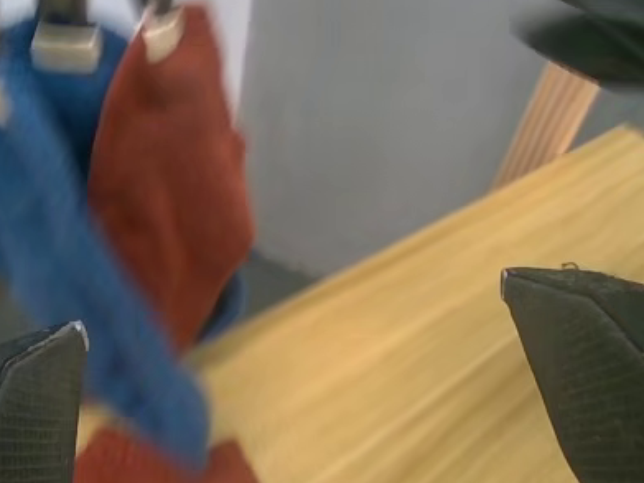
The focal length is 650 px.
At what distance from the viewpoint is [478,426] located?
0.357m

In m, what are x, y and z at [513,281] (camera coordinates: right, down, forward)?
(0.031, 0.007, 0.110)

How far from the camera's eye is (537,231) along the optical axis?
1.614 feet

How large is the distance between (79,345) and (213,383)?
0.801 feet

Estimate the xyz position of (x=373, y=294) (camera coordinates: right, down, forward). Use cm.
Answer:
(3.1, 3.3, 41.0)

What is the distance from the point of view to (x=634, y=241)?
507 mm

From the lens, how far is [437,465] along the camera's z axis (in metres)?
0.336

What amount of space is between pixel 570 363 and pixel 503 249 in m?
0.386

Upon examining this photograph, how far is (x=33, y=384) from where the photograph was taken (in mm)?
79

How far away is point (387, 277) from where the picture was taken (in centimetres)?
42.4

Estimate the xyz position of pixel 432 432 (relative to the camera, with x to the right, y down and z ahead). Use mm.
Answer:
(58, 101, 347)

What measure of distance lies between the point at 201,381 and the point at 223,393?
0.013m

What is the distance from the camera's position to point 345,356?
0.368 m

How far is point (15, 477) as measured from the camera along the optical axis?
0.069 meters

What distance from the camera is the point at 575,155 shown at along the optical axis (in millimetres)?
579

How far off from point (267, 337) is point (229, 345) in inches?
0.91
